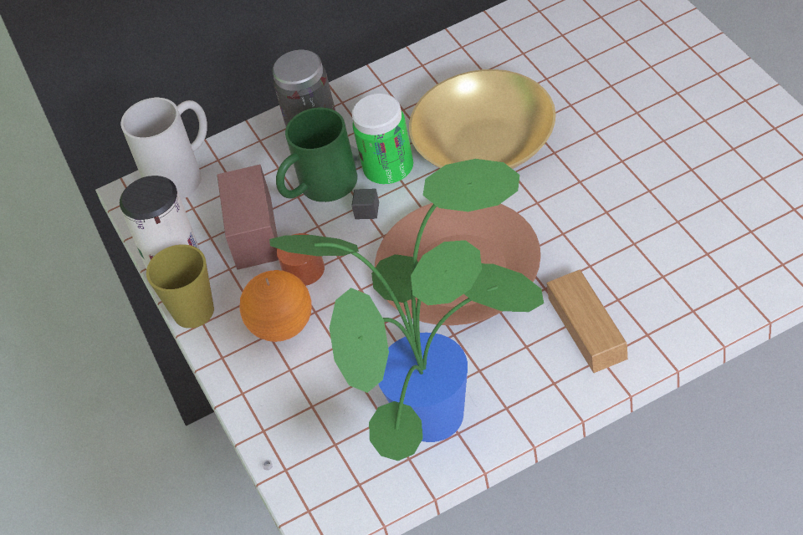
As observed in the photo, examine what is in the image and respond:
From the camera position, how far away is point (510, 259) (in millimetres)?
1722

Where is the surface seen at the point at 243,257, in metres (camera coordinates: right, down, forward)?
(-0.182, -0.012, 1.766)

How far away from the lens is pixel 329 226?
1.80 meters

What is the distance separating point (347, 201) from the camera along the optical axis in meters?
1.83

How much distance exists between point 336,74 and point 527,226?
57.6 centimetres

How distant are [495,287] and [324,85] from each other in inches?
18.71

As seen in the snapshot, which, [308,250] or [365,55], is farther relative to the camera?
[365,55]

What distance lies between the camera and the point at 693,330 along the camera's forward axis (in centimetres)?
163.0

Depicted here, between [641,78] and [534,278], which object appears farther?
[641,78]

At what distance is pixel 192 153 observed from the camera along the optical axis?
1857 mm

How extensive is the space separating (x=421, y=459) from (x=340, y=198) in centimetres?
39.0

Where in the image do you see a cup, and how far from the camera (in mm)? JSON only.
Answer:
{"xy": [182, 284], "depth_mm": 1746}

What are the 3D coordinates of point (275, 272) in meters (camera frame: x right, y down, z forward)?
(-0.138, 0.005, 1.680)

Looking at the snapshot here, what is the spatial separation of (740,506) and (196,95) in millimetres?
1013

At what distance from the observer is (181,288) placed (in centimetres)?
166.9

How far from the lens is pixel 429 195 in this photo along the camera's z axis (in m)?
1.33

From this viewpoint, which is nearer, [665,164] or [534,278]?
[534,278]

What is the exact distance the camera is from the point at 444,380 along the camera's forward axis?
1531 millimetres
